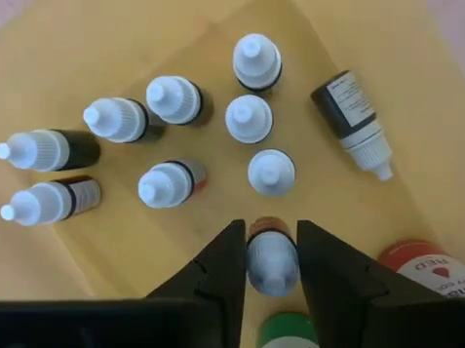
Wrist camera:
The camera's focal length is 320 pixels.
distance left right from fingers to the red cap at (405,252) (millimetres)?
63 mm to the right.
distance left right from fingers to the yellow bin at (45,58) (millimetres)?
111 mm to the left.
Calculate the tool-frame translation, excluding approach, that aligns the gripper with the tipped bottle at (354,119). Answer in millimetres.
35 mm to the right / 32 mm up.
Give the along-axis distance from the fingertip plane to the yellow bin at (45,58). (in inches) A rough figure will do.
3 in.
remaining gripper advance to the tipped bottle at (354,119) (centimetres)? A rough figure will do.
3 cm.
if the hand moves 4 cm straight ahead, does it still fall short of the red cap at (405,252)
No.
